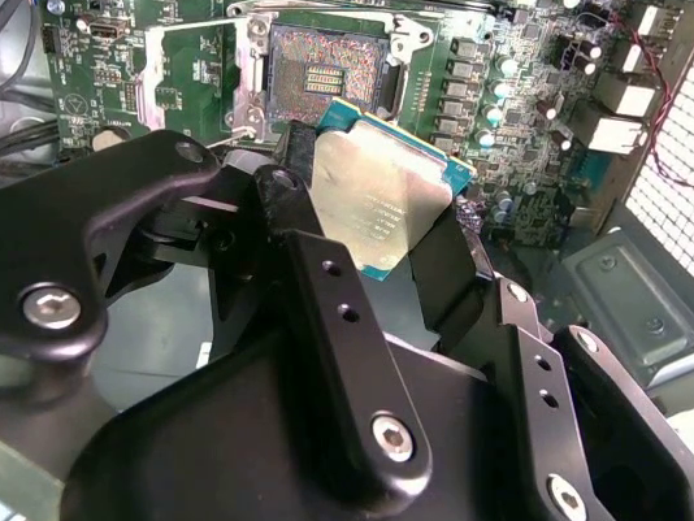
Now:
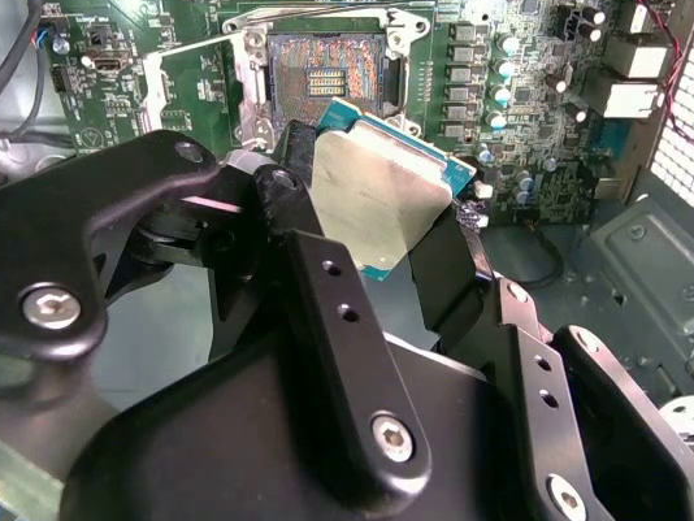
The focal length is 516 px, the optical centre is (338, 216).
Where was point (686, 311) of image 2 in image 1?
[648, 342]
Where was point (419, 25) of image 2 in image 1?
[423, 35]
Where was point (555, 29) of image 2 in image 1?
[552, 57]
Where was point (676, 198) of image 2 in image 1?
[647, 234]
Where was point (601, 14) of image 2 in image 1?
[597, 49]
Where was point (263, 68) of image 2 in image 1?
[262, 57]
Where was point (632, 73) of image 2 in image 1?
[620, 109]
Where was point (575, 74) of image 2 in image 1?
[565, 104]
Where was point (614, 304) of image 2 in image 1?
hidden
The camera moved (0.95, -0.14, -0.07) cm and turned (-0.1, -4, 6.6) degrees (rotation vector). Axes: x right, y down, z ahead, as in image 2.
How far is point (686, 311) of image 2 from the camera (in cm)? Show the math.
In image 1: (648, 342)
Lens distortion: small
Corrected for the turn = (648, 342) rotated by (0.1, 4, -6.6) degrees = (712, 307)
Parallax in x = 712 - 686 = 26 px
Pixels from centre = 712 - 338 = 374 px
Depth = (focal length * move right - pixels from centre * move ahead) / parallax = (516 * 0.95 - 374 * (-0.07)) / 26 = (490.2 - (-26.18)) / 26 = 516.38 / 26 = 19.9 cm
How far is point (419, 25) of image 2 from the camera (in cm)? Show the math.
In image 1: (423, 35)
Lens distortion: small
Corrected for the turn = (423, 35) rotated by (0.1, 4, -6.6) degrees = (439, 21)
Parallax in x = 439 - 419 = 20 px
Pixels from centre = 439 - 338 = 101 px
Depth = (focal length * move right - pixels from centre * move ahead) / parallax = (516 * 0.95 - 101 * (-0.07)) / 20 = (490.2 - (-7.07)) / 20 = 497.27 / 20 = 24.9 cm
